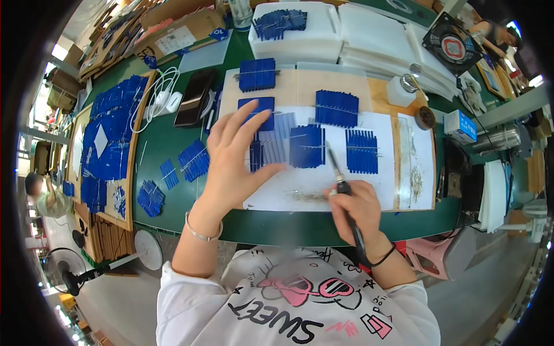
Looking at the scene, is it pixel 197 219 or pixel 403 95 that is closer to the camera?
pixel 197 219

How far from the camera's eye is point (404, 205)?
30.9cm

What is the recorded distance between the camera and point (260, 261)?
32.9cm

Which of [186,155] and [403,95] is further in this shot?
[186,155]

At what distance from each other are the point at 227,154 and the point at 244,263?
0.793ft

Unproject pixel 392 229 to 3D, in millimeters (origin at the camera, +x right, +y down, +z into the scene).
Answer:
(215, 112, 310)

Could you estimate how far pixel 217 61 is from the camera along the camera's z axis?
0.371 metres

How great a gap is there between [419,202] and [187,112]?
0.618m

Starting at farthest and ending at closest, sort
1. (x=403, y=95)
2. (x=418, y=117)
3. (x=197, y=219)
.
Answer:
(x=418, y=117), (x=403, y=95), (x=197, y=219)

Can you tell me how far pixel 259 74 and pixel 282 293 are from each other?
39.4 centimetres

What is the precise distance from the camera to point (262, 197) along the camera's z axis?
323mm

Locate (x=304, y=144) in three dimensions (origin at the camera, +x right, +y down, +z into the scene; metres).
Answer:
(0.029, -0.056, 0.319)

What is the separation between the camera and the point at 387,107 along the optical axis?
326 mm

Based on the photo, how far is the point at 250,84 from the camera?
1.032 feet

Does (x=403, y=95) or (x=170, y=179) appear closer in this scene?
(x=403, y=95)

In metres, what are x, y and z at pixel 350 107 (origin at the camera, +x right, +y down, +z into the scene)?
(0.121, -0.132, 0.314)

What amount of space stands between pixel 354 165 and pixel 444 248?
98.2 centimetres

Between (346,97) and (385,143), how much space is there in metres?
0.122

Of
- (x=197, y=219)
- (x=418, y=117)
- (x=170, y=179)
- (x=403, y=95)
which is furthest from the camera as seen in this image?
(x=170, y=179)

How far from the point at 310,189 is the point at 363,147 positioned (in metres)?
0.130

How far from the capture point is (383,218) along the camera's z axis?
31.3 cm

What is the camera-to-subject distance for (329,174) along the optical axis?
1.029 feet

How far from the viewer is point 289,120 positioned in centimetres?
32.1
